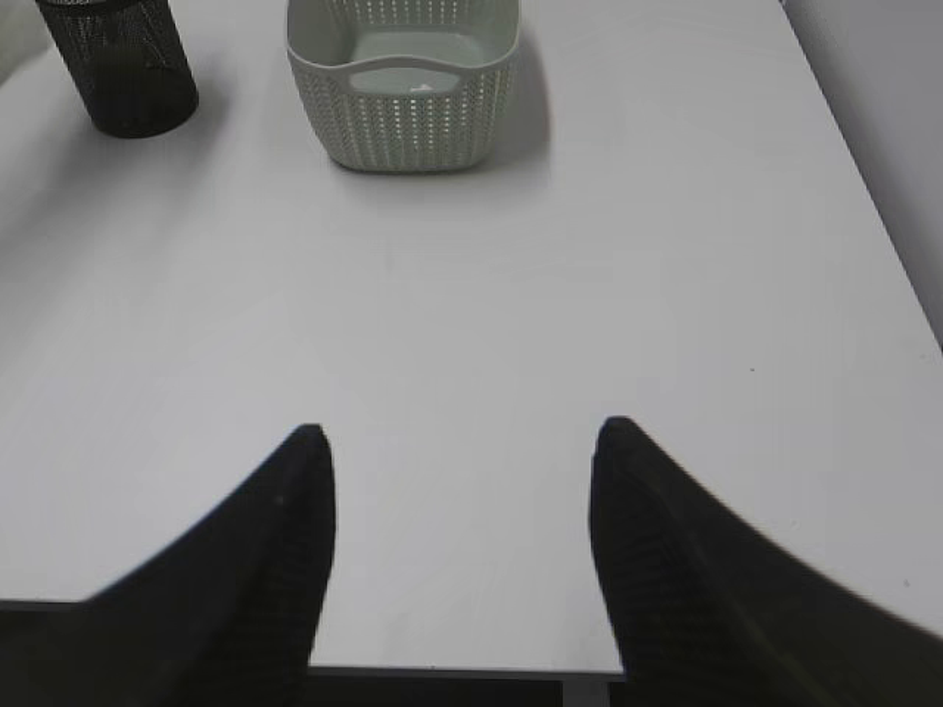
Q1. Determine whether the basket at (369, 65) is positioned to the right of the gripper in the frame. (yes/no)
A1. No

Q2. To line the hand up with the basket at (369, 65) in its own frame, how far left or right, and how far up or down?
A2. Left by 2.0 in; up by 1.4 in

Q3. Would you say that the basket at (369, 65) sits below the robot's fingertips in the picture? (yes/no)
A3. No

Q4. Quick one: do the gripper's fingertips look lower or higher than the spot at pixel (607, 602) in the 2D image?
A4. Higher

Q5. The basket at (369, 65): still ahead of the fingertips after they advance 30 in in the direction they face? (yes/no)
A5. No

